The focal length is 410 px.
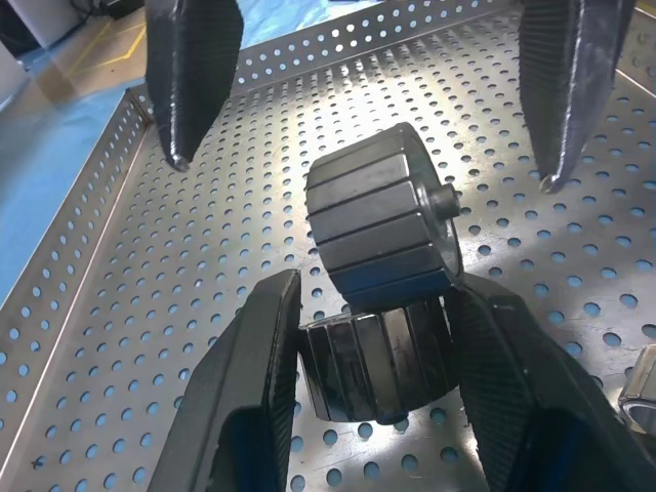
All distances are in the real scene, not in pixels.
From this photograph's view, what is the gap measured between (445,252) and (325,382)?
1.57 inches

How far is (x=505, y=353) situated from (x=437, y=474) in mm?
90

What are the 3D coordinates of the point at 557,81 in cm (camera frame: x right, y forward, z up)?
(3.8, 6.8, 2.9)

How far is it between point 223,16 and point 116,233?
9.68 inches

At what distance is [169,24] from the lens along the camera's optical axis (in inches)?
2.85

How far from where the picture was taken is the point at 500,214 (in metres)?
0.21

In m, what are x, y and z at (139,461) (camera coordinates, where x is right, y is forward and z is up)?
(-0.085, 0.173, -0.094)

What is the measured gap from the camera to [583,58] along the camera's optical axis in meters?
0.06

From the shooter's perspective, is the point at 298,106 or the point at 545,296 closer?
the point at 545,296

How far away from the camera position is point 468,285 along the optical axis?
92 millimetres

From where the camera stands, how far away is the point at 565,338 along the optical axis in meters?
0.16

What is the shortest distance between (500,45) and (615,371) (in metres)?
0.27

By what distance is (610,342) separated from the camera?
0.15 metres

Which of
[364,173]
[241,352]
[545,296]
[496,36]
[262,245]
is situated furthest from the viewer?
[496,36]

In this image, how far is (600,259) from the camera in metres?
0.18

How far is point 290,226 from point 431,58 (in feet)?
0.66

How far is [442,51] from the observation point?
13.26 inches

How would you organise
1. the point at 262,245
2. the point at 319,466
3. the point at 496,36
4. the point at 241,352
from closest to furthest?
the point at 241,352, the point at 319,466, the point at 262,245, the point at 496,36

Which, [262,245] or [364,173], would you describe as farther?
[262,245]

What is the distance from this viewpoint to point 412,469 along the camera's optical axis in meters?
0.14

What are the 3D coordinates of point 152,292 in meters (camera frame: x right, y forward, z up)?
(-0.109, 0.239, -0.026)

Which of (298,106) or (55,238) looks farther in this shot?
(298,106)

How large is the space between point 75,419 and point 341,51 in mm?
353
